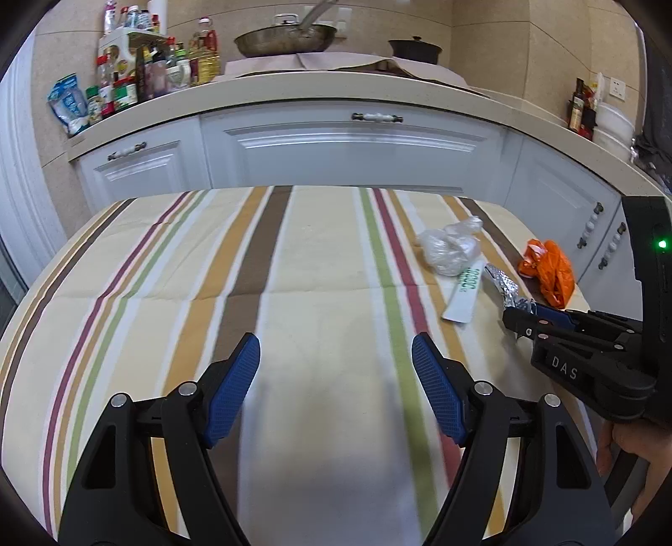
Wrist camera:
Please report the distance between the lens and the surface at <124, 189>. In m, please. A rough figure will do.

roughly 0.47 meters

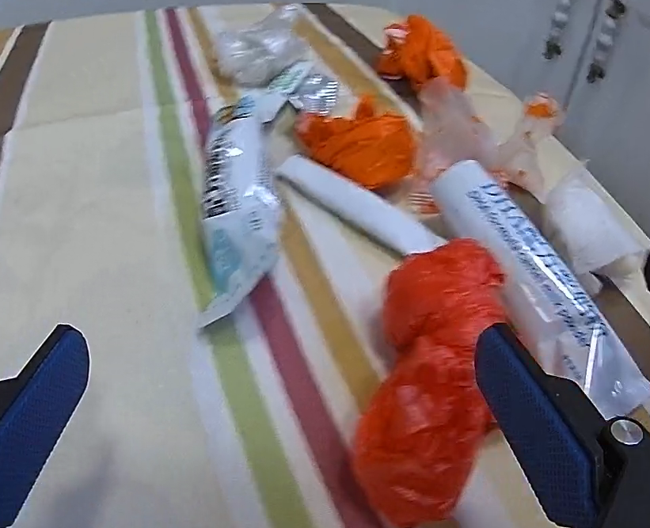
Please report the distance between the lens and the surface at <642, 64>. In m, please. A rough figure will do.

roughly 0.48 meters

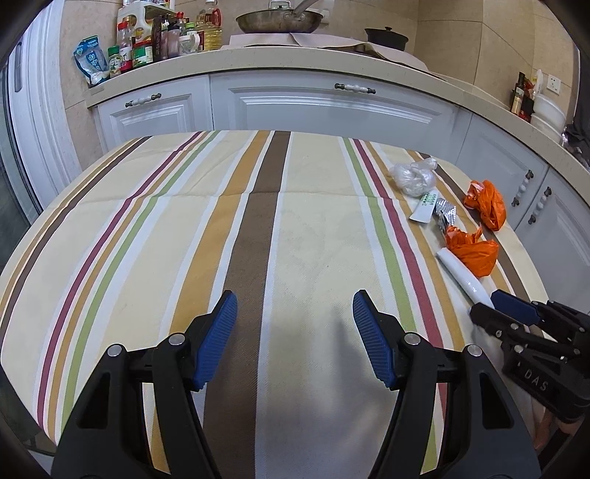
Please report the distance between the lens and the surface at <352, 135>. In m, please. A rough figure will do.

roughly 0.63 meters

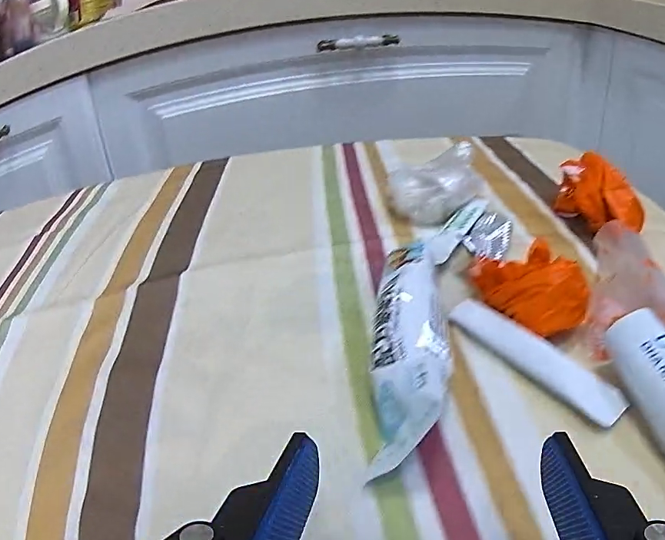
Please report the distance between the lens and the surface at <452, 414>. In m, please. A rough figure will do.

roughly 0.18 meters

